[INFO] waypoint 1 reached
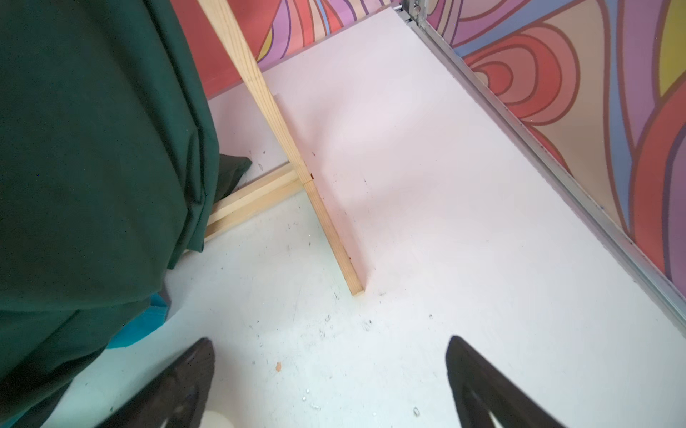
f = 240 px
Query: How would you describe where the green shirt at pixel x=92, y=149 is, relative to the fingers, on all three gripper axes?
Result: left by 138 mm, up by 58 mm and forward by 74 mm
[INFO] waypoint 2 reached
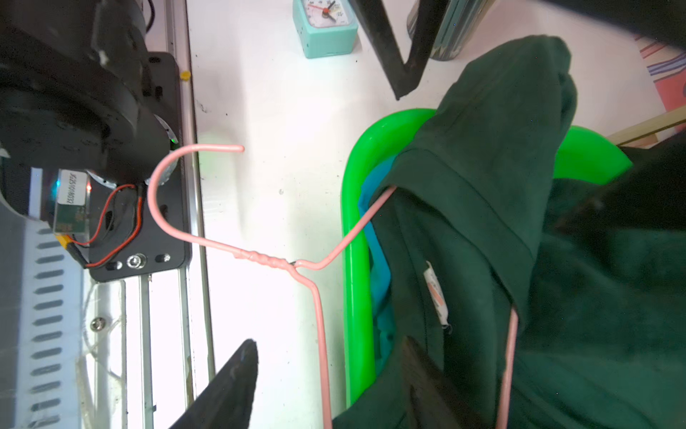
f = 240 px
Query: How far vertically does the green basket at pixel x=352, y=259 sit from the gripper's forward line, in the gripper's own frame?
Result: up by 3 mm
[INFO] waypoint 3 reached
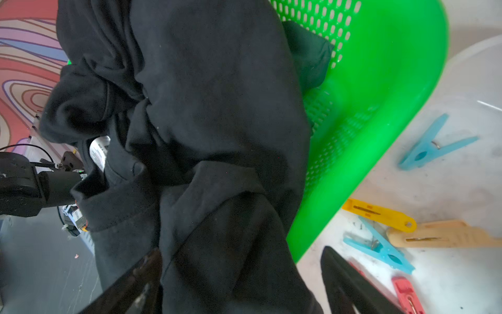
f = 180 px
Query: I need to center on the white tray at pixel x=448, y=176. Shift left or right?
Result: right
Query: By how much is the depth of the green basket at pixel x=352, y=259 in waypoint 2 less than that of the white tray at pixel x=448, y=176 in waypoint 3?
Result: 27 mm
